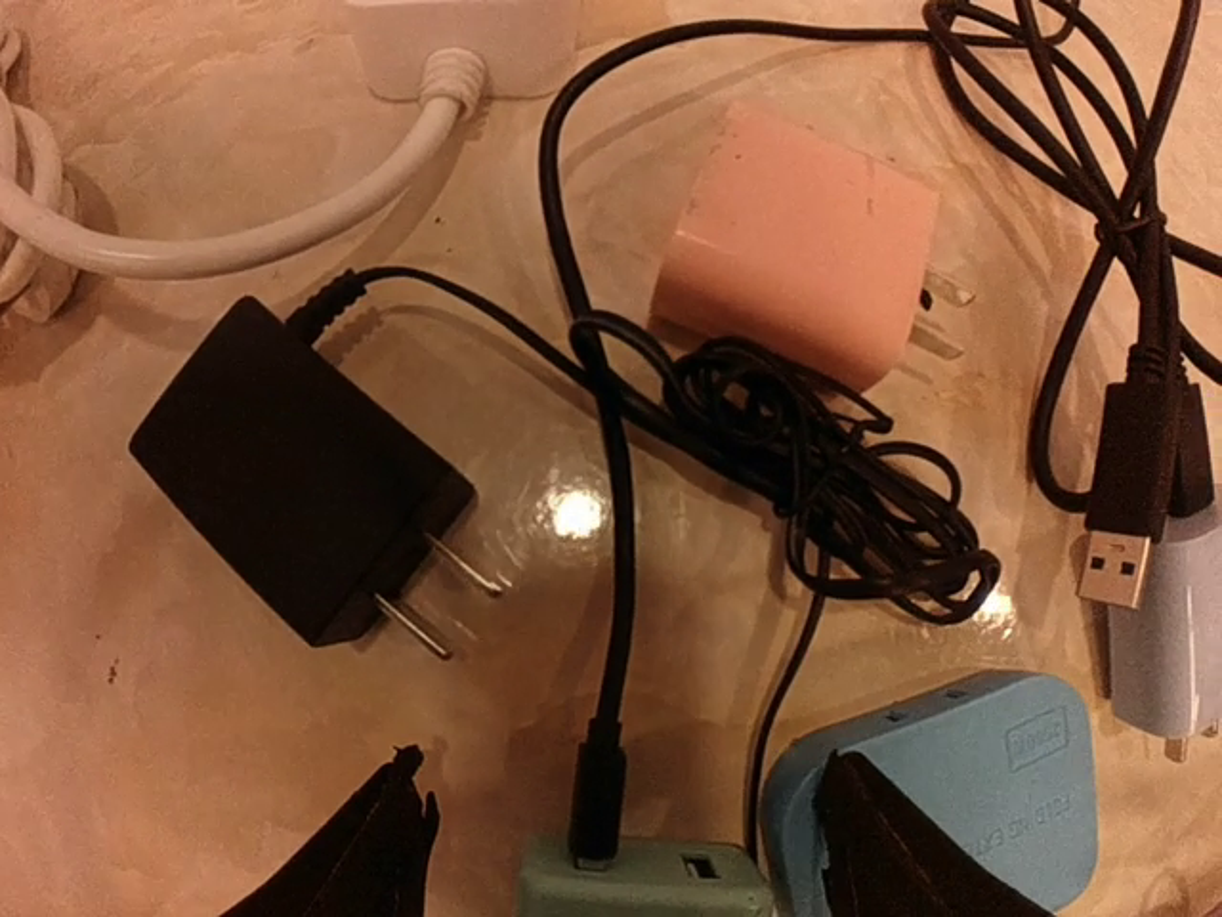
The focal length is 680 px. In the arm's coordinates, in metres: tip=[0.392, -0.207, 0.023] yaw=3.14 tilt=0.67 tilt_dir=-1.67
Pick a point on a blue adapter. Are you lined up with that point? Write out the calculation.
Blue adapter: pixel (995, 757)
Going straight down, the gripper lands at: (620, 790)
Offset right in the image ≈ 0.066 m
Offset up in the image ≈ -0.003 m
Image right, in the arm's axes = (cos(yaw), sin(yaw)) = (cos(3.14), sin(3.14)) = (-1.000, 0.002)
Image up, in the arm's axes = (-sin(yaw), cos(yaw)) = (-0.002, -1.000)
Move = offset right · image right + offset up · image up = 0.066 · (-1.000, 0.002) + (-0.003) · (-0.002, -1.000) = (-0.066, 0.003) m
New position = tip + move = (0.392, -0.207) + (-0.066, 0.003) = (0.326, -0.204) m
Distance to move = √((-0.066)² + 0.003²) = 0.066 m
Lined up (within 0.02 m)? 0.066 ≥ 0.02, so no
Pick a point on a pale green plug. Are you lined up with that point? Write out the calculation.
Pale green plug: pixel (650, 885)
Going straight down, the gripper lands at: (620, 790)
Offset right in the image ≈ 0.003 m
Offset up in the image ≈ -0.014 m
Image right, in the arm's axes = (cos(yaw), sin(yaw)) = (cos(3.14), sin(3.14)) = (-1.000, 0.002)
Image up, in the arm's axes = (-sin(yaw), cos(yaw)) = (-0.002, -1.000)
Move = offset right · image right + offset up · image up = 0.003 · (-1.000, 0.002) + (-0.014) · (-0.002, -1.000) = (-0.003, 0.014) m
New position = tip + move = (0.392, -0.207) + (-0.003, 0.014) = (0.389, -0.193) m
Distance to move = √((-0.003)² + 0.014²) = 0.014 m
Lined up (within 0.02 m)? 0.014 < 0.02, so yes
